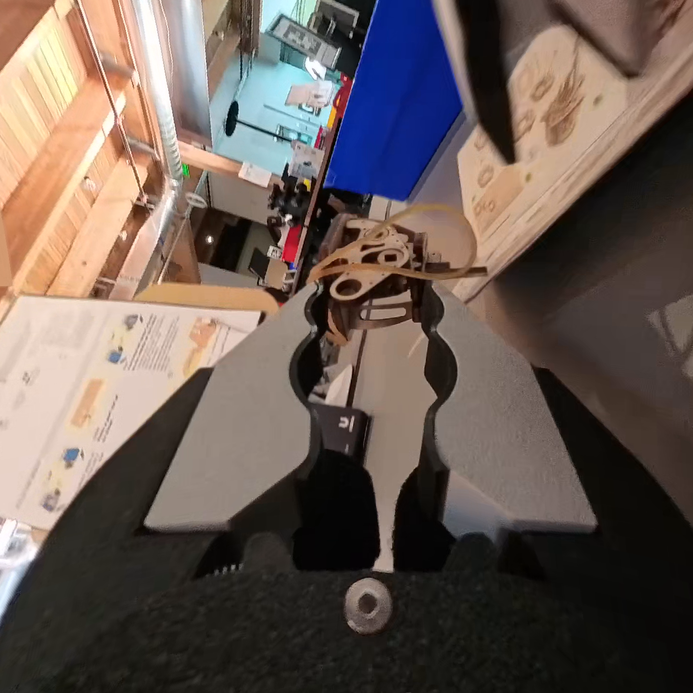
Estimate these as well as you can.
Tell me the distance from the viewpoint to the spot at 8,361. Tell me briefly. Around 609 millimeters.
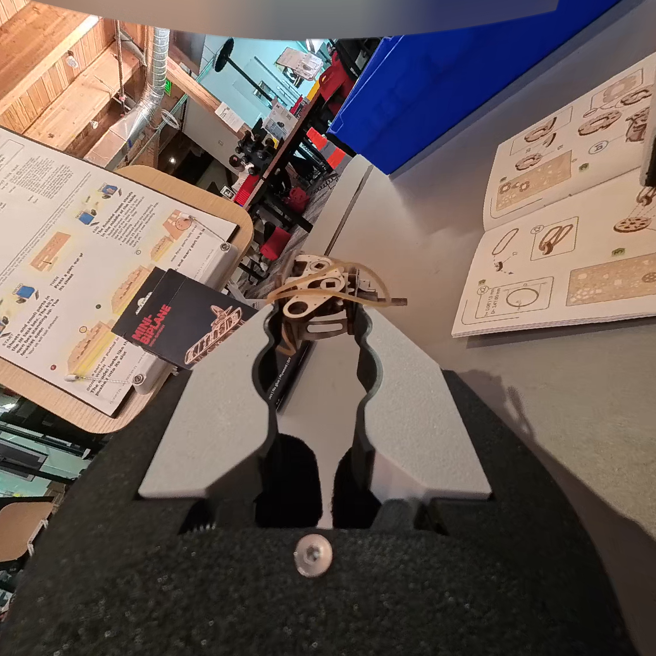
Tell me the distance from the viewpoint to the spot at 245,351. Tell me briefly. Around 101 millimeters.
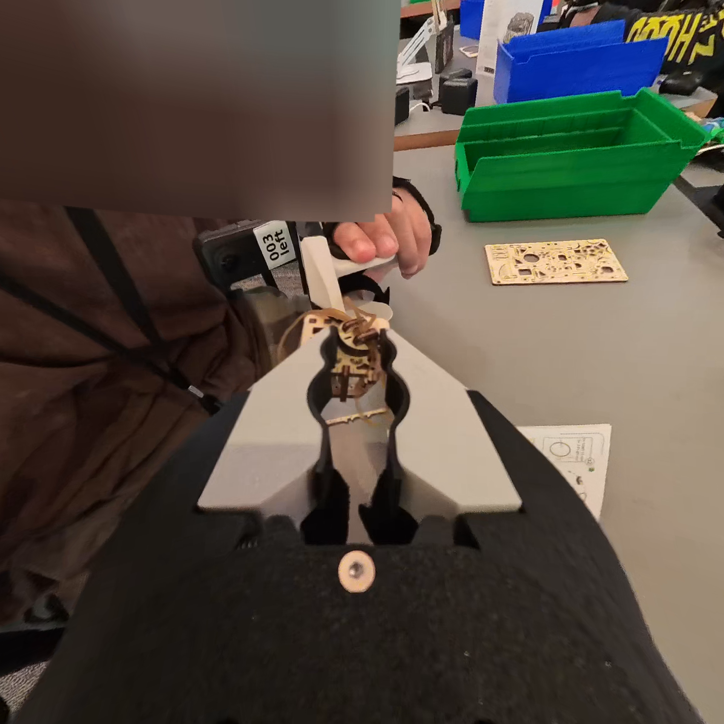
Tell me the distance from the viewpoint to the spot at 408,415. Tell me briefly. Around 86 millimeters.
